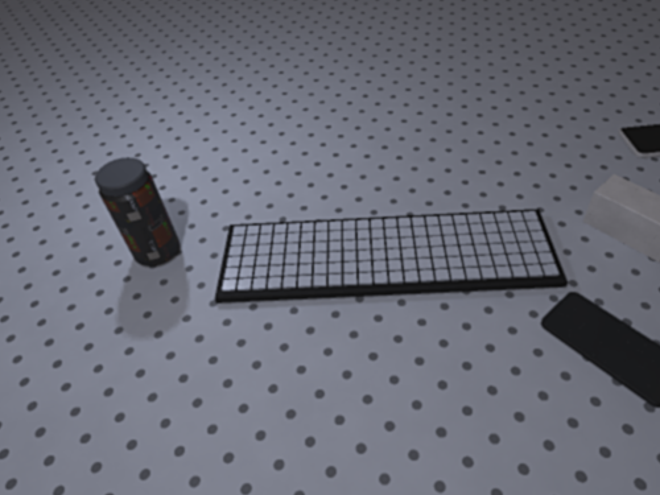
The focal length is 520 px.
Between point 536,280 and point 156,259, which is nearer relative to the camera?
point 536,280

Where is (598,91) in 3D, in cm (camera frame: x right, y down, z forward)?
(48.6, -28.2, 90.9)

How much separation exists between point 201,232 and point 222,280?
0.373 ft

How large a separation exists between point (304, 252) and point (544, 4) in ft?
3.012

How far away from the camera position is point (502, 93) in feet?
3.051

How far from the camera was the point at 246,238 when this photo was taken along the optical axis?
707 millimetres

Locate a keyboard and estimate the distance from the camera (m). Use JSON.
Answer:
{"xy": [388, 256], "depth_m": 0.663}

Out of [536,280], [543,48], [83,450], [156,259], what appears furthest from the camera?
[543,48]

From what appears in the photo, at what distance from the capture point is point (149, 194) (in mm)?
634

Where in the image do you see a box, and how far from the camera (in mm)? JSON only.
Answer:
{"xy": [638, 217], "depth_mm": 628}

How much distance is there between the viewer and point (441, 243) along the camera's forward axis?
0.671 metres

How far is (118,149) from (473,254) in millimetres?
629

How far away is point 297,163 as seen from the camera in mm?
838

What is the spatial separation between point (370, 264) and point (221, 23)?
33.63 inches

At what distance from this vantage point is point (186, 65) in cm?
109.4

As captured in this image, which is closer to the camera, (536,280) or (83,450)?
(83,450)

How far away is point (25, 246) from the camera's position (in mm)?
757

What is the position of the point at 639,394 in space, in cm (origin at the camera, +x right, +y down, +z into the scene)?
(31.8, 15.0, 52.3)

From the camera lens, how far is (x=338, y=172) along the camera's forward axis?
81.3cm
